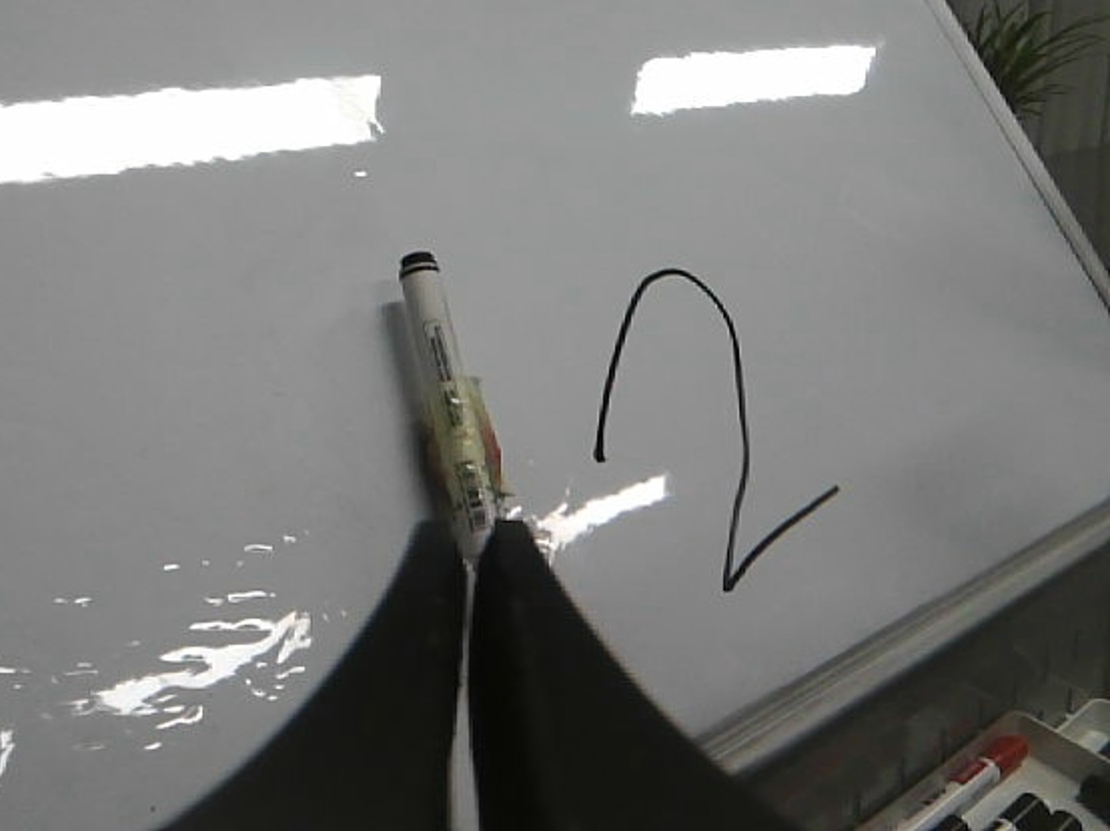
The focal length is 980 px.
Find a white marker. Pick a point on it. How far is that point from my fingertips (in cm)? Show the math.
Where the fingertips would meet: pixel (466, 591), depth: about 11.6 cm
White marker: pixel (457, 421), depth: about 34.4 cm
Forward = object depth - fingertip depth = 34.4 - 11.6 = 22.8 cm
Right of the fingertips: about -0.4 cm
Down from the fingertips: about 0.6 cm
Distance = sqrt(forward^2 + right^2 + down^2) = sqrt(22.8^2 + (-0.4)^2 + 0.6^2) = 22.8 cm
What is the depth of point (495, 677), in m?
0.088
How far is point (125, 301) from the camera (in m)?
0.331
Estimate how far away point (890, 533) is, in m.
0.461
